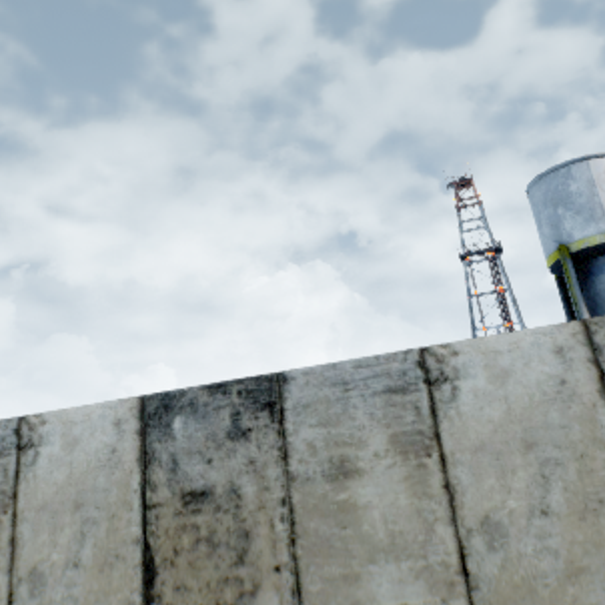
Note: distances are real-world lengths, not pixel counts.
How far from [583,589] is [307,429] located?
7.03 feet

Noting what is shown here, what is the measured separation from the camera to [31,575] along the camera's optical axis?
5.71 m

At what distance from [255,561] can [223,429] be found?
100 centimetres

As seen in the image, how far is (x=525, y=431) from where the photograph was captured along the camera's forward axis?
479cm

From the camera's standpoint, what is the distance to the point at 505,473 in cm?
477

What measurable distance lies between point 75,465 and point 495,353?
12.0 feet

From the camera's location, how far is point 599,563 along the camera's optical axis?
4.49m

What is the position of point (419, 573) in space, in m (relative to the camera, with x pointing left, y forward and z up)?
(-0.83, 4.81, -1.84)

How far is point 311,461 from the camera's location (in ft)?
17.1

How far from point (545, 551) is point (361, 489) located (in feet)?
4.30

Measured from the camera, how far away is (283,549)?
5.13m

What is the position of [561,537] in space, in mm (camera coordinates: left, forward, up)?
(-1757, 4590, -1535)

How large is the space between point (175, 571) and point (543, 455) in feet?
9.61

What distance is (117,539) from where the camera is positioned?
18.2ft

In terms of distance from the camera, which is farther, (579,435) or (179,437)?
(179,437)

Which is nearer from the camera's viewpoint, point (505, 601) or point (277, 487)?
point (505, 601)

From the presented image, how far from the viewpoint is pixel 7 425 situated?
6.12 meters

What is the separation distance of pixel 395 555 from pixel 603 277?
773 inches

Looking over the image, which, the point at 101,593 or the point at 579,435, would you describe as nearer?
the point at 579,435

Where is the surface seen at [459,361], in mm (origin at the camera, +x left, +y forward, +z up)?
(-1215, 5028, -409)

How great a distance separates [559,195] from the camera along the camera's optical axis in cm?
2259

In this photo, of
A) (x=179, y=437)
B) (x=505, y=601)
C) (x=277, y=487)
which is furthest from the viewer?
(x=179, y=437)

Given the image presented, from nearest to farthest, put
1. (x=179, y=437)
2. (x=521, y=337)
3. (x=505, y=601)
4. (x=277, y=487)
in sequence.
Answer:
(x=505, y=601) → (x=521, y=337) → (x=277, y=487) → (x=179, y=437)
